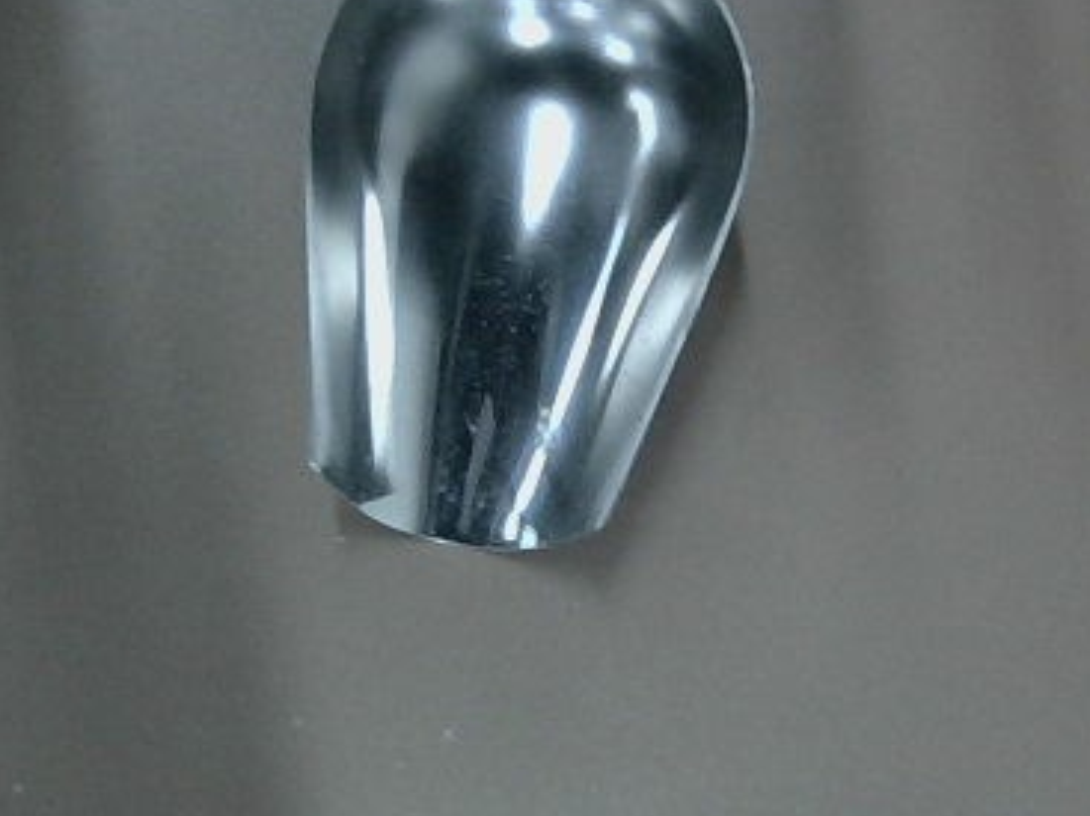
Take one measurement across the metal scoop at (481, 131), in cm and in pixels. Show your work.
Physical size ≈ 9.4 cm
Opposite edges: (312, 122), (745, 146)
Size in the image = √((745 − 312)² + (146 − 122)²) = 434 px
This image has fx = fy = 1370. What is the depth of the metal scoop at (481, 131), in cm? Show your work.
Distance = focal length × physical size ÷ size in the image = 1370 × 9.4 ÷ 434 = 29.7 cm
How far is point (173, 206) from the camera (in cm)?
33.1
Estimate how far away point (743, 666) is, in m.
0.337
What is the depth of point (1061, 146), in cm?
34.7
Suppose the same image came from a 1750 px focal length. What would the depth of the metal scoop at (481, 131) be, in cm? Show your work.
Distance = focal length × physical size ÷ size in the image = 1750 × 9.4 ÷ 434 = 37.9 cm
